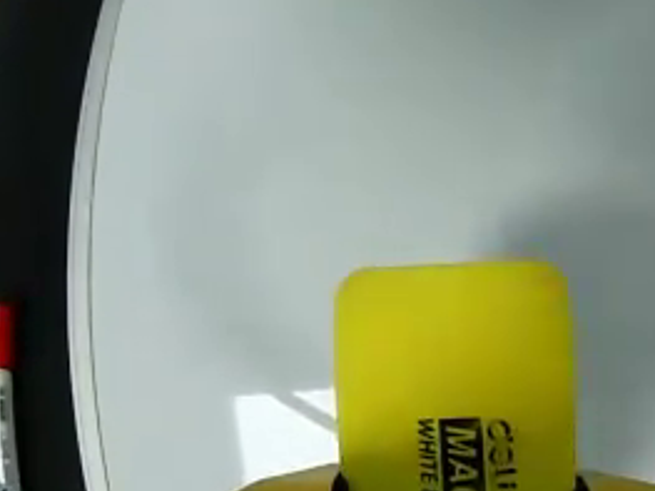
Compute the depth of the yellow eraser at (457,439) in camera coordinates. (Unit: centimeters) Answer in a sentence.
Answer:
From the viewpoint of this photo, the yellow eraser at (457,439) is 9.1 cm away.
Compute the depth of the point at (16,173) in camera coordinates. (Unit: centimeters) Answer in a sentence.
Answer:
The camera is separated from the point at (16,173) by 29.4 cm.
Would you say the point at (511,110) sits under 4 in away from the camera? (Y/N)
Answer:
N.
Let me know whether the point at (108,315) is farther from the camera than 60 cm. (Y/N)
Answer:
N.
